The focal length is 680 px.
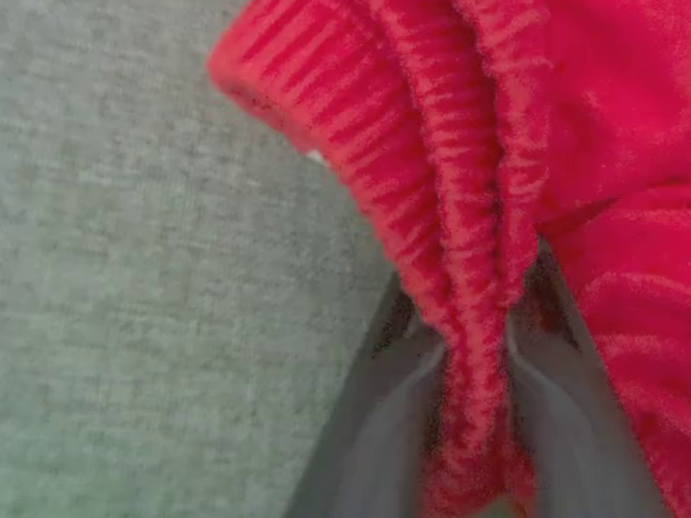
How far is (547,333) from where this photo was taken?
3.04 inches

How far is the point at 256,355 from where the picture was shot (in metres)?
0.091

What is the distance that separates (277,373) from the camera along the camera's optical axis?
0.091 meters

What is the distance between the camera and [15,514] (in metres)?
0.085

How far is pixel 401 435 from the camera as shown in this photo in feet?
0.222

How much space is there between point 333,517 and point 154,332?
0.121 ft

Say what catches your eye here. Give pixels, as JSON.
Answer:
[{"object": "ribbed waistband", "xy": [448, 126]}]

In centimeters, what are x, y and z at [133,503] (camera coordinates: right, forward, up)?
(-2.3, 8.7, -2.7)

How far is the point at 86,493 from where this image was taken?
0.087 meters

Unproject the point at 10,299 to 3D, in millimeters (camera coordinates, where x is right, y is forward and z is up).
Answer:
(-37, 87, -4)

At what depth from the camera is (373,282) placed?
3.70 inches

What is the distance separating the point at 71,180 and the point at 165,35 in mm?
22

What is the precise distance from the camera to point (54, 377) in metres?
0.087
